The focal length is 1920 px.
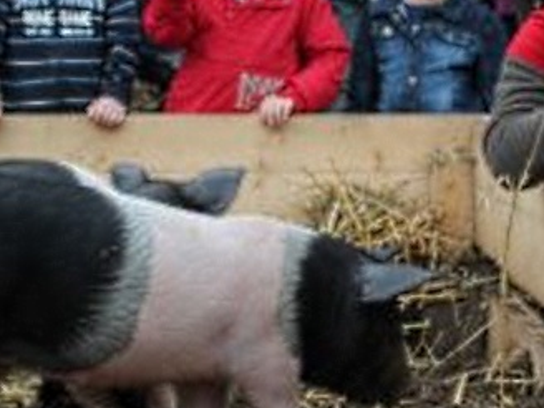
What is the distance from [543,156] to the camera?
431 cm

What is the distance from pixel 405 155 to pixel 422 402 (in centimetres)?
161

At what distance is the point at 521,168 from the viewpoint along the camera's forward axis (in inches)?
174

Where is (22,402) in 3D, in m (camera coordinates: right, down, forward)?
(-0.53, 0.42, 4.11)

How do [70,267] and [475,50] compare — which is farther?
[475,50]

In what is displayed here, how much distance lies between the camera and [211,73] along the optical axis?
6.41 metres

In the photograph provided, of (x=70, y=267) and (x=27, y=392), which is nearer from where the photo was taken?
(x=70, y=267)

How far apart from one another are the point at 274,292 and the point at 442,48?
277 centimetres

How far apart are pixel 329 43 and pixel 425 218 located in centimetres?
100

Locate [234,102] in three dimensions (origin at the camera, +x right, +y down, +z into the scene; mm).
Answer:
(-124, -341, 6411)

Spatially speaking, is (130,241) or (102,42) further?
(102,42)

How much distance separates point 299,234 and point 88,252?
502mm

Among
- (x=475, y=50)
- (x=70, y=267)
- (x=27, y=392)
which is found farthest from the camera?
(x=475, y=50)

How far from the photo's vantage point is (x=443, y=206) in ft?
18.5

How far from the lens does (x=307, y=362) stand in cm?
377

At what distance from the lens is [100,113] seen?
5698mm

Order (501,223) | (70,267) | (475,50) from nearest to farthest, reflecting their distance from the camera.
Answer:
1. (70,267)
2. (501,223)
3. (475,50)

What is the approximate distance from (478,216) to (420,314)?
2.06 ft

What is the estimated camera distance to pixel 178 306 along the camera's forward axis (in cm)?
350

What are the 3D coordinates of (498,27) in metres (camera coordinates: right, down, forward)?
(0.75, -0.59, 6.33)

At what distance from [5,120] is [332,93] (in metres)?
1.14

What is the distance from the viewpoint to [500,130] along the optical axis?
452 cm

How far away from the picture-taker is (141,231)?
3.47 m
